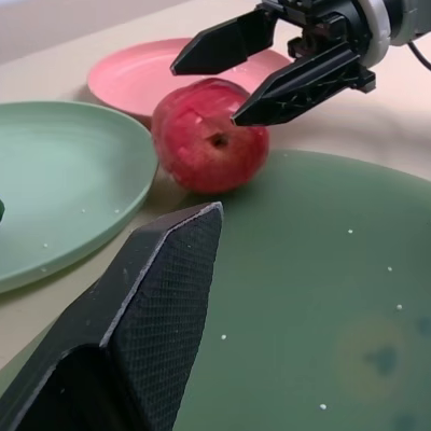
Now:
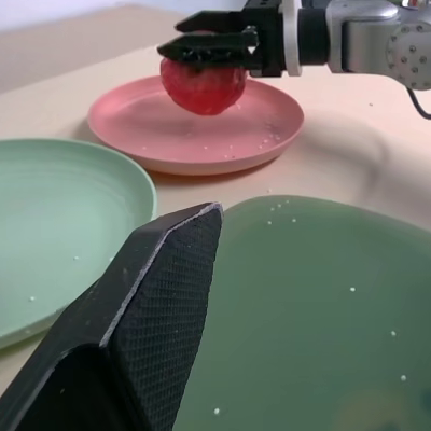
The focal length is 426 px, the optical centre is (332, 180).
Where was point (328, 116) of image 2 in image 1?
hidden
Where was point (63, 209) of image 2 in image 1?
[69, 166]
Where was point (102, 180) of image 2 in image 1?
[106, 139]
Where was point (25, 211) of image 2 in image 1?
[33, 169]
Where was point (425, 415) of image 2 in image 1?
[419, 338]
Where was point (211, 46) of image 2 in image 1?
moved
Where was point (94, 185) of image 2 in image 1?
[97, 144]
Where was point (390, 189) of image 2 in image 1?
[387, 142]
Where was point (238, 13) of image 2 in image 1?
moved
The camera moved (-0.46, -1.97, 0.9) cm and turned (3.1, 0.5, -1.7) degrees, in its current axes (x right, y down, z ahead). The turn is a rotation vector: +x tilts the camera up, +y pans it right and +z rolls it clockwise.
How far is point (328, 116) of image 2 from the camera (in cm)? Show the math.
In image 1: hidden, so can't triangulate
Estimated depth ≈ 48.2 cm
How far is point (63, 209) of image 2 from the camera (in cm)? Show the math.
In image 1: (69, 166)
Lens distortion: too large to triangulate
Estimated depth ≈ 29.4 cm
